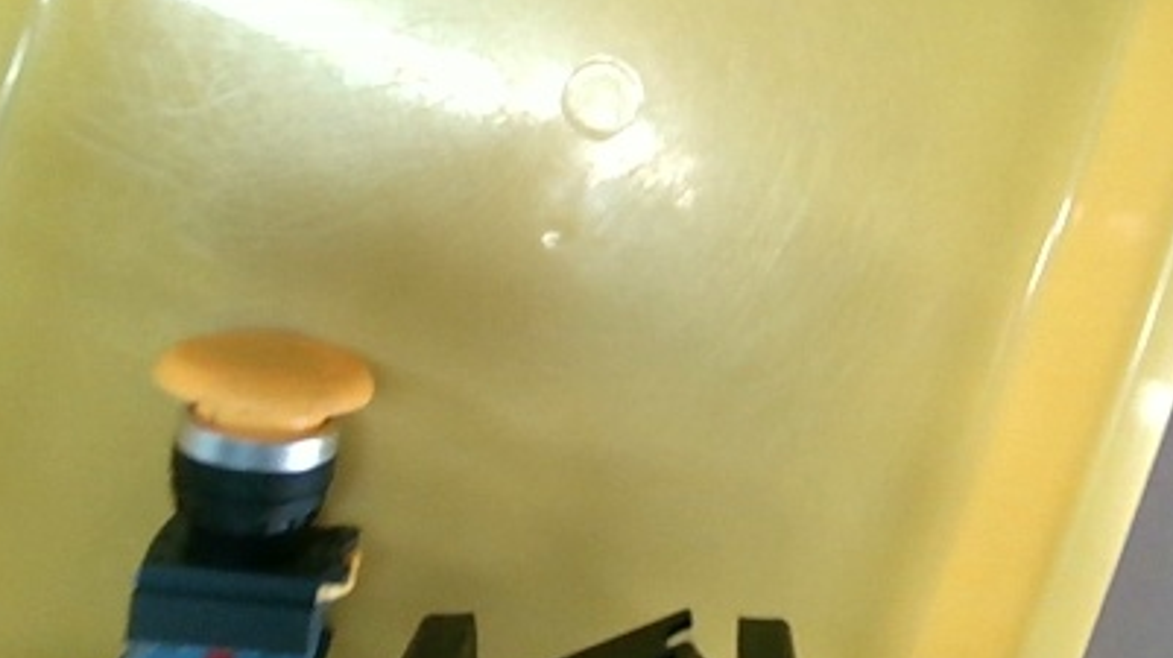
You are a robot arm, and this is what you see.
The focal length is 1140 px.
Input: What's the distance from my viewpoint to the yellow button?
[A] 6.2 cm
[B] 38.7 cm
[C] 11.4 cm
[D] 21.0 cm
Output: D
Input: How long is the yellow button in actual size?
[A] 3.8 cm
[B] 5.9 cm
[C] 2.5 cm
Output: A
